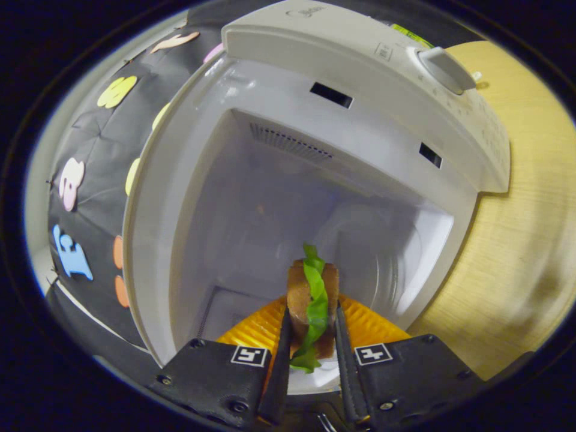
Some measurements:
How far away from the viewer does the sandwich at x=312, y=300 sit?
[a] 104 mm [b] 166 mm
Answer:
a
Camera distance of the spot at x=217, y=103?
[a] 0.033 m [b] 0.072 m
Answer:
b
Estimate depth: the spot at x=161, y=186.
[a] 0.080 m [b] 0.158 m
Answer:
a
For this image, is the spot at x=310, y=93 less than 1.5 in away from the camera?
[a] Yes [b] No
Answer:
b
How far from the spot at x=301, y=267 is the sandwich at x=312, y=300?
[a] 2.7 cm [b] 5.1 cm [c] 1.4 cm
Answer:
a
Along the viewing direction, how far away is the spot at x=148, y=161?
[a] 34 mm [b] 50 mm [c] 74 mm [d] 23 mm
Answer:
c
